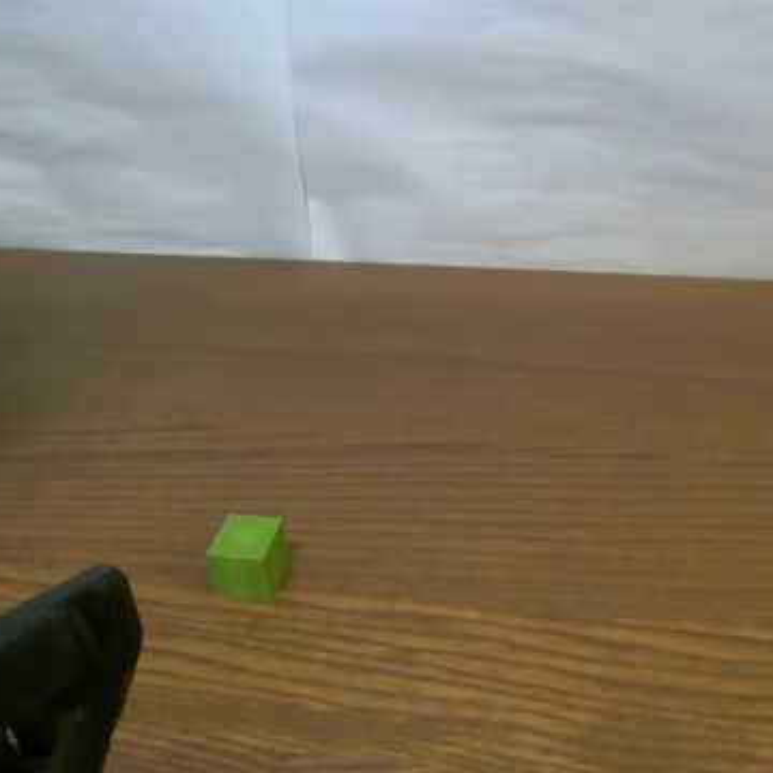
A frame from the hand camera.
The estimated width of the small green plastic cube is 3.6 cm.
